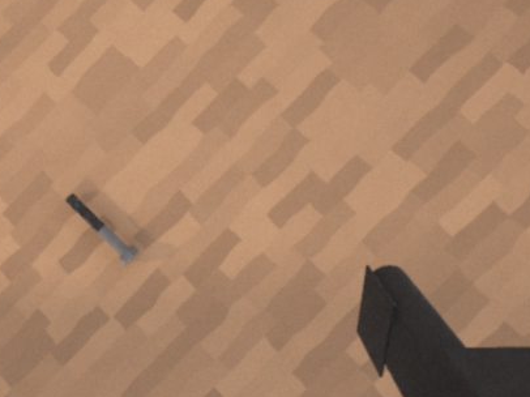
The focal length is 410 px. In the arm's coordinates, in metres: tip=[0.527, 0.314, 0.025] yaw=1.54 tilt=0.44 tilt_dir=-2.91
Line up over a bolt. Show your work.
Bolt: pixel (103, 230)
Going straight down, the gripper lands at: (200, 261)
Error right in the picture ≈ -0.041 m
Error up in the picture ≈ 0.014 m
Picture right, in the arm's axes = (cos(yaw), sin(yaw)) = (cos(1.54), sin(1.54)) = (0.031, 1.000)
Picture up, in the arm's axes = (-sin(yaw), cos(yaw)) = (-1.000, 0.031)
Move = error right × picture right + error up × picture up = -0.041 × (0.031, 1.000) + 0.014 × (-1.000, 0.031) = (-0.015, -0.041) m
Target = tip + move = (0.527, 0.314) + (-0.015, -0.041) = (0.512, 0.273) m
Length of the move = √((-0.015)² + (-0.041)²) = 0.044 m
Lined up already (within 0.02 m)? 0.044 ≥ 0.02, so no
